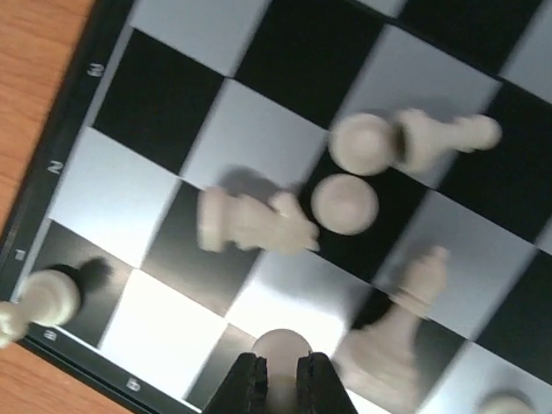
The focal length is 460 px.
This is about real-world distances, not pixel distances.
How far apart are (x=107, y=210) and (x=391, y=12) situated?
97 millimetres

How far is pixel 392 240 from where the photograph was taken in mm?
126

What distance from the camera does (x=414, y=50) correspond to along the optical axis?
0.12 metres

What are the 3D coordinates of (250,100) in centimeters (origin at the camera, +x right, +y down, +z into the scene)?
(-0.7, -2.9, 12.6)

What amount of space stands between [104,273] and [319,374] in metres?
0.09

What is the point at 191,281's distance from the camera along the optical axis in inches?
5.40

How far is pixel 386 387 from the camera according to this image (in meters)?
0.13

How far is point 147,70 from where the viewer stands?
0.13 m

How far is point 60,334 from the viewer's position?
0.481 feet

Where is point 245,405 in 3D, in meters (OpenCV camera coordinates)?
(-0.004, 0.029, 0.067)

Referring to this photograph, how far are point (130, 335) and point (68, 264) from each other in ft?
0.10

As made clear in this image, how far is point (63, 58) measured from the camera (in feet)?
0.49

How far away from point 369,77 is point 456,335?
0.08m

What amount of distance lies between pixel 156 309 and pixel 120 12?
8.7 cm

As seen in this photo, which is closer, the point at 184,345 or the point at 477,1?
the point at 477,1

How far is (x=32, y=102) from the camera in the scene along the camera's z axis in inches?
6.04

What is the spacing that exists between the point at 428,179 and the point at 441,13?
0.04 m

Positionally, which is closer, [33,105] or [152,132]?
[152,132]

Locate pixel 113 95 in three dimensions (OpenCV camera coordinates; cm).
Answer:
(-4.7, -3.2, 13.2)

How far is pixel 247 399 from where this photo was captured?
0.225 ft
